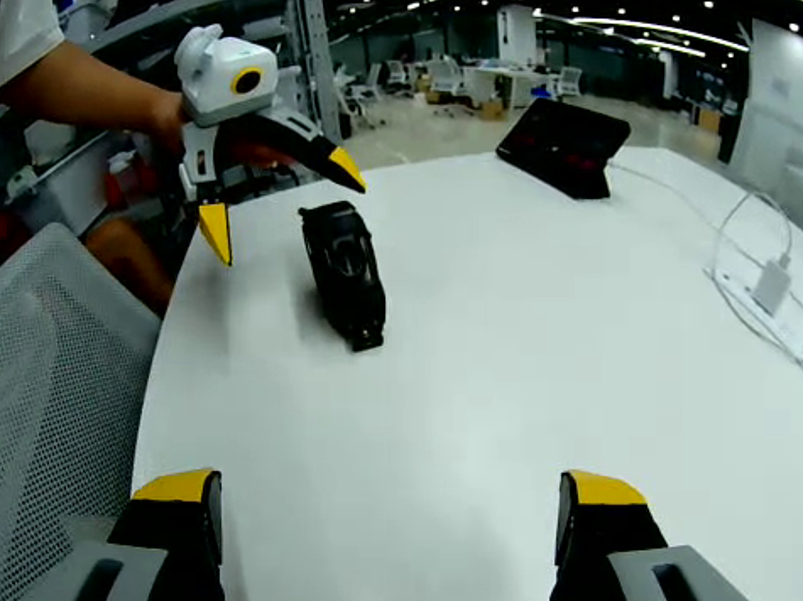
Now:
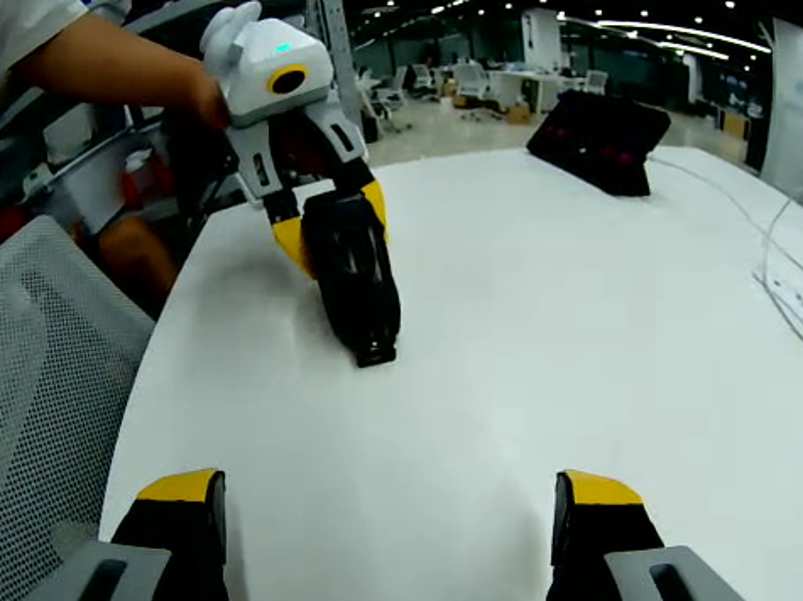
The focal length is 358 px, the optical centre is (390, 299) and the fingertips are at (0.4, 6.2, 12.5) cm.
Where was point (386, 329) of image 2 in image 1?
[375, 320]
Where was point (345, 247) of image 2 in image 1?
[343, 254]
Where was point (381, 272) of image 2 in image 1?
[370, 273]
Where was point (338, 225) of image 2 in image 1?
[336, 235]
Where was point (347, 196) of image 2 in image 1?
[341, 210]
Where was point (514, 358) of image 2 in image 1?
[485, 347]
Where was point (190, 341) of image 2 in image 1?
[197, 339]
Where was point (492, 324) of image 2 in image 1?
[465, 318]
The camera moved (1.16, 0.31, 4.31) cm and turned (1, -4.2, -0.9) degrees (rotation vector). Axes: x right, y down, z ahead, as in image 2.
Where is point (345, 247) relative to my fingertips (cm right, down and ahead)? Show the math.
Match in image 1: (343, 254)
Lens distortion: small
With the camera's turn undone = (343, 254) rotated by (-1, 4.2, 0.9) degrees = (370, 260)
Shift in x = 370 − 345 = 25 px
Pixels from centre = 370 − 390 = -20 px
Depth = (focal length × move right − pixels from centre × move ahead) ÷ shift = (358 × 1.16 − (-20) × 4.31) ÷ 25 = (415.28 − (-86.2)) ÷ 25 = 501.48 ÷ 25 = 20.1 cm
Right of the camera = (x − centre x) × depth ÷ focal length = (345 − 390) × 20.1 ÷ 358 = -2.5 cm
Down from the camera = (y − centre y) × depth ÷ focal length = (247 − 299) × 20.1 ÷ 358 = -2.9 cm
Offset = (right, down, depth) − fingertips = (-2.5, -2.9, 20.1) − (0.4, 6.2, 12.5) = (-2.9, -9.1, 7.6) cm
If I closed now, would that point be between the fingertips? no
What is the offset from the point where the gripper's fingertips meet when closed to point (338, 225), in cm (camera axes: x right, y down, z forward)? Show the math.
Match in image 1: (336, 235)
Lens distortion: small
With the camera's turn undone = (336, 235) rotated by (-1, 4.2, 0.9) degrees = (364, 241)
Shift in x = 364 − 338 = 26 px
Pixels from centre = 364 − 390 = -26 px
Depth = (focal length × move right − pixels from centre × move ahead) ÷ shift = (358 × 1.16 − (-26) × 4.31) ÷ 26 = (415.28 − (-112.06)) ÷ 26 = 527.34 ÷ 26 = 20.3 cm
Right of the camera = (x − centre x) × depth ÷ focal length = (338 − 390) × 20.3 ÷ 358 = -2.9 cm
Down from the camera = (y − centre y) × depth ÷ focal length = (225 − 299) × 20.3 ÷ 358 = -4.2 cm
Offset = (right, down, depth) − fingertips = (-2.9, -4.2, 20.3) − (0.4, 6.2, 12.5) = (-3.3, -10.4, 7.8) cm
If I closed now, would that point be between the fingertips? no
